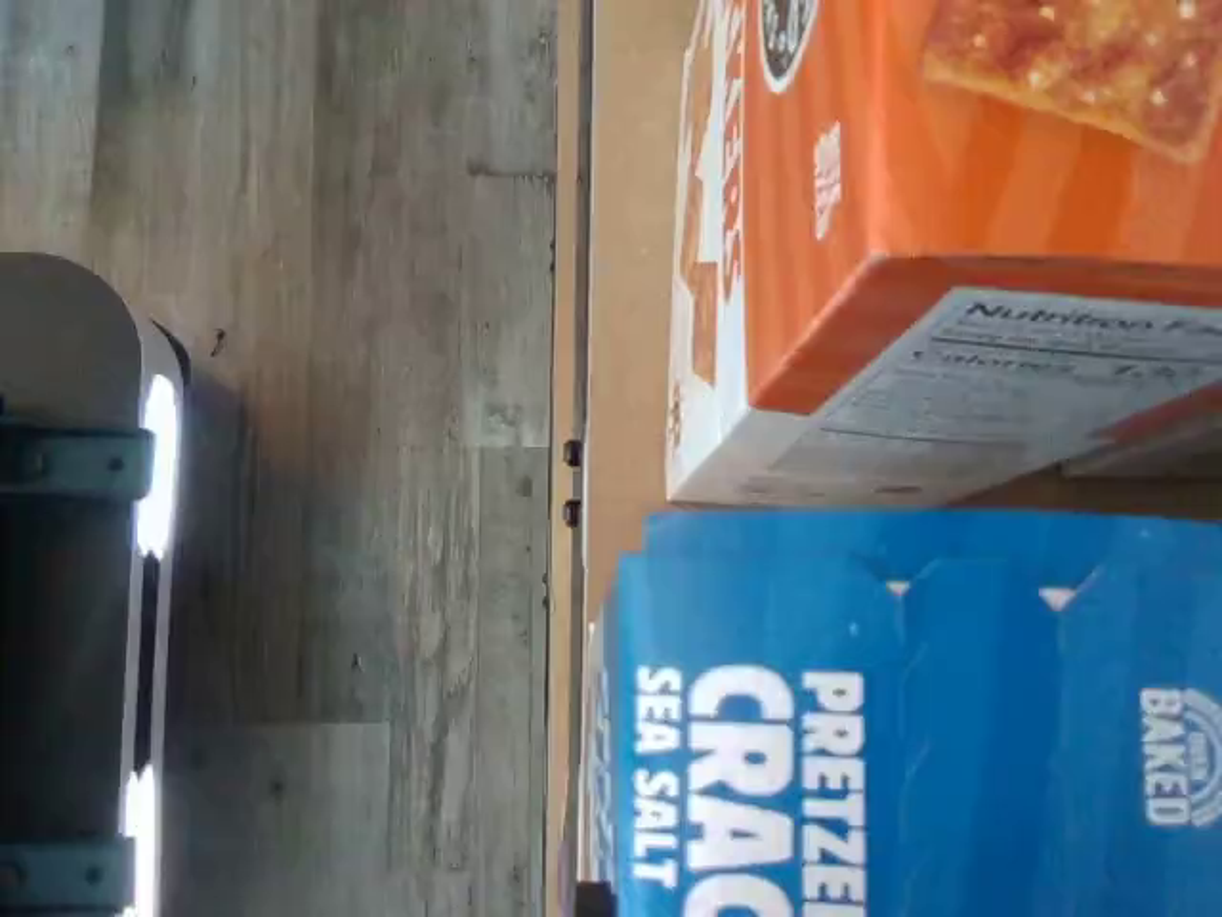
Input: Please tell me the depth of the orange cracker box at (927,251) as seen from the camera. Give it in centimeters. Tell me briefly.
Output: That's 12.7 centimeters.
